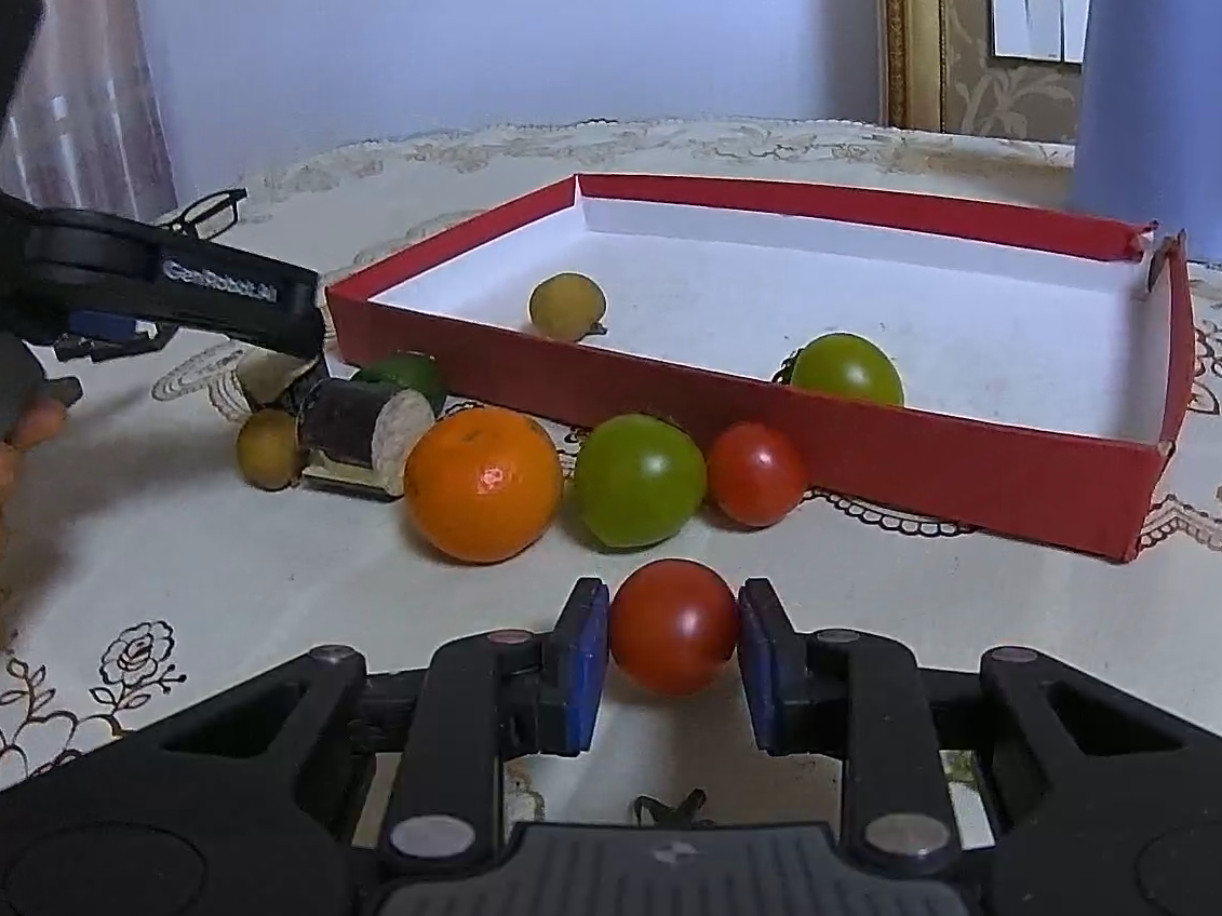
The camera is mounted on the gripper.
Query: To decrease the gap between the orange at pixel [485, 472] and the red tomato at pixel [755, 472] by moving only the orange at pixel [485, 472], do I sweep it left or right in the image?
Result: right
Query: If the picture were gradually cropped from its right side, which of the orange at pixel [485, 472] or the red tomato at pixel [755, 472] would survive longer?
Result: the orange
